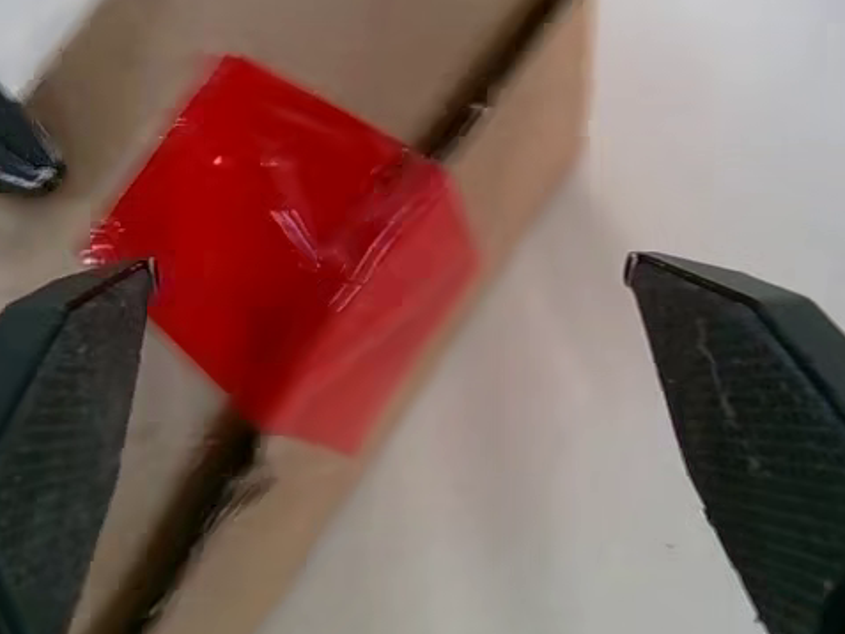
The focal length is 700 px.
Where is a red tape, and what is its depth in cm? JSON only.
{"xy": [309, 243], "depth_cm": 10.6}
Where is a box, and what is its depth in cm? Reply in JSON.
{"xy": [438, 27], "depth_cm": 11.9}
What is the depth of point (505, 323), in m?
0.149
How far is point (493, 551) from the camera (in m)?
0.132
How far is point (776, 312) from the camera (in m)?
0.072
